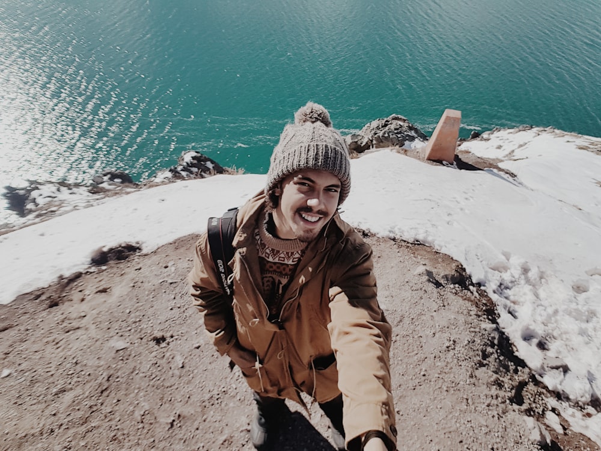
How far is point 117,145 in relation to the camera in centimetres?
2806

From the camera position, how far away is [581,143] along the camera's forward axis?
1577 centimetres

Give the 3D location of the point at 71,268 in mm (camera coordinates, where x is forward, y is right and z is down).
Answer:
(5508, -3886, 728)

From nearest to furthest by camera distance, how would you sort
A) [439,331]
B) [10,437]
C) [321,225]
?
[321,225], [10,437], [439,331]

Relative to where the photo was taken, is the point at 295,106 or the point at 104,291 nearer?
the point at 104,291

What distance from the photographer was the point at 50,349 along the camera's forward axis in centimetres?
414

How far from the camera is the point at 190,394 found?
12.3 ft

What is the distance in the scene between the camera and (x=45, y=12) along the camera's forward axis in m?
43.6

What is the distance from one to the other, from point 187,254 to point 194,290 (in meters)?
3.51

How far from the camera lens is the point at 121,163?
26.8 m

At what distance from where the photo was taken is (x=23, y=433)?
3271 millimetres

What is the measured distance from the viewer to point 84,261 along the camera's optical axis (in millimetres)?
5672

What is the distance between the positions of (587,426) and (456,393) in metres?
1.47

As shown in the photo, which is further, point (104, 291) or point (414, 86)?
point (414, 86)

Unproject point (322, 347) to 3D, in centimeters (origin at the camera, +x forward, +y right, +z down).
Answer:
(236, 16, 89)

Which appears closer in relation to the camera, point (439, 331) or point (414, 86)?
point (439, 331)

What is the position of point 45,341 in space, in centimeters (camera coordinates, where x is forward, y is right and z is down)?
(423, -332, 151)

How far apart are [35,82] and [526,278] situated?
42.1 meters

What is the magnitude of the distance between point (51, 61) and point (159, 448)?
44.3 metres

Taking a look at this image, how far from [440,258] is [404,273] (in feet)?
2.97

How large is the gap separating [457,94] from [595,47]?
22.0 metres

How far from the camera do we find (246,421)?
11.5 feet

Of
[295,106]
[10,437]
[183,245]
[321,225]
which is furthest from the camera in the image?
[295,106]
